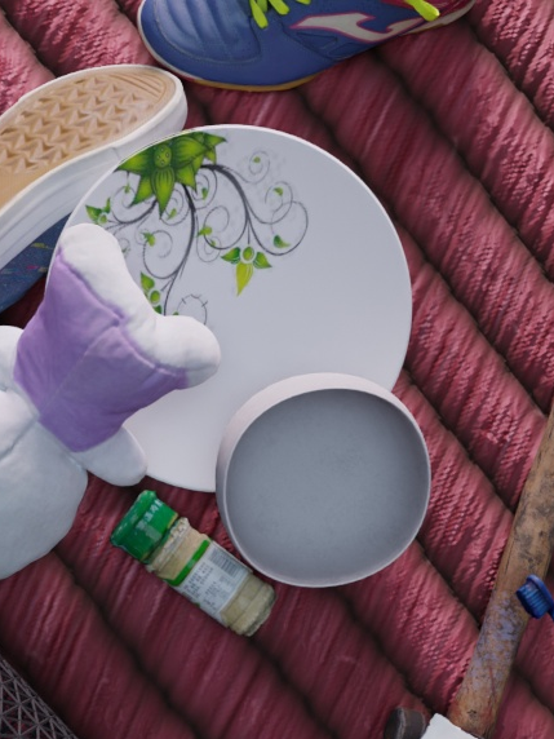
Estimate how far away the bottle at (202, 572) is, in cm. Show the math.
Opposite edges: (126, 511), (268, 617)
True span ~ 11.2 cm
Apparent span = sqrt((268 - 126)**2 + (617 - 511)**2) = 177 px
Focal length ~ 1180 px
Depth = focal length * true span / apparent span = 1180 * 11.2 / 177 = 74.7 cm
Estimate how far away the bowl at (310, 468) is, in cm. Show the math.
Opposite edges: (215, 480), (431, 480)
True span ~ 13.4 cm
Apparent span = 431 - 215 = 216 px
Depth = focal length * true span / apparent span = 1180 * 13.4 / 216 = 73.2 cm
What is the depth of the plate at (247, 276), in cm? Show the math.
Opposite edges: (83, 199), (212, 491)
True span ~ 20.2 cm
Apparent span = sqrt((212 - 83)**2 + (491 - 199)**2) = 319 px
Depth = focal length * true span / apparent span = 1180 * 20.2 / 319 = 74.7 cm
